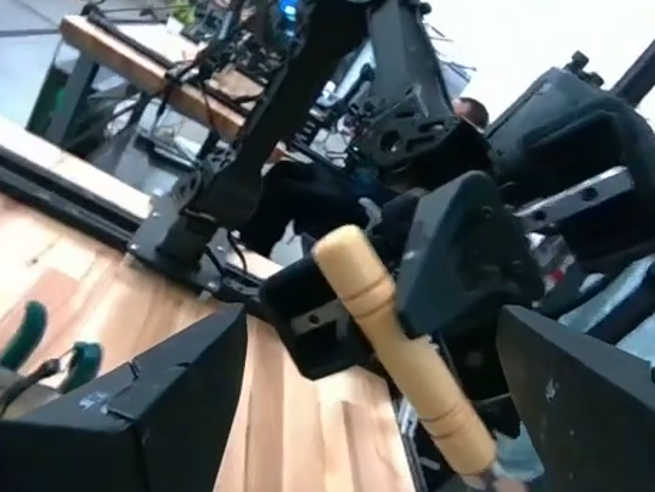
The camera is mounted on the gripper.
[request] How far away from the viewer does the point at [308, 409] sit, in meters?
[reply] Close to 0.569 m.
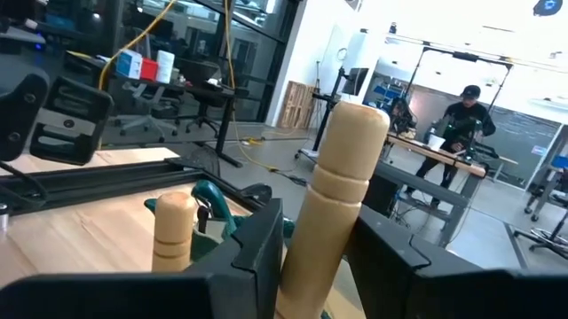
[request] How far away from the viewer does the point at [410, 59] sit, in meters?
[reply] Close to 4.753 m.
